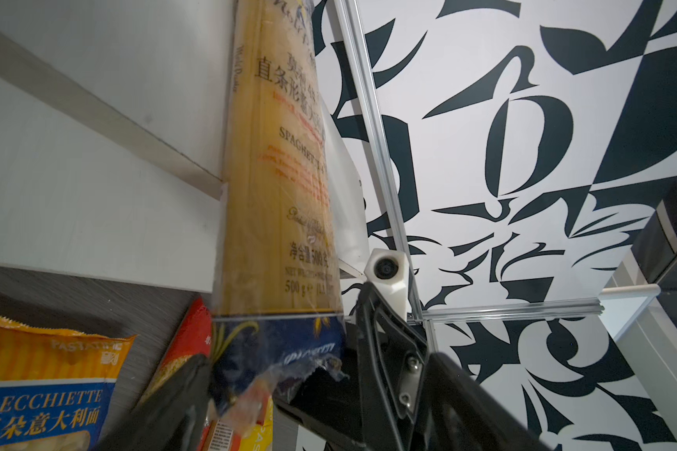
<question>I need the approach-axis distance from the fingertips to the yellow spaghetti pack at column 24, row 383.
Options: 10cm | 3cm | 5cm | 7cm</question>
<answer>10cm</answer>
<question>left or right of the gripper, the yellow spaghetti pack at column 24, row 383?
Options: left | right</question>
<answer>left</answer>
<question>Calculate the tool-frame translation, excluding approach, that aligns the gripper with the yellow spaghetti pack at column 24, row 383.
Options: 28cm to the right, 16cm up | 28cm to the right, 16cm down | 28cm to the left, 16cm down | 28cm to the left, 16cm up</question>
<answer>28cm to the left, 16cm down</answer>
